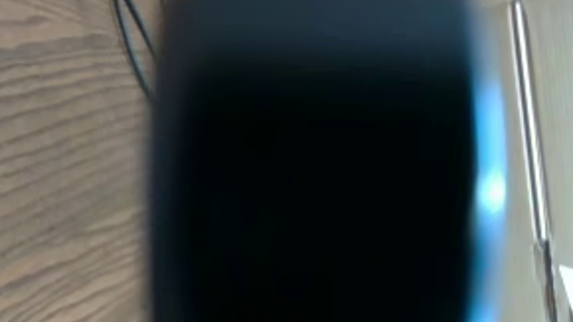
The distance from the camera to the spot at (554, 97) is 102 centimeters.
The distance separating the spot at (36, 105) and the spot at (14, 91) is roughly 2 centimeters.
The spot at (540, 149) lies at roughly 102 centimeters from the camera.
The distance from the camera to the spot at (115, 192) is 42 centimeters.
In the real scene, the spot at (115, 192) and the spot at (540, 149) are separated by 80 centimeters, point to point.
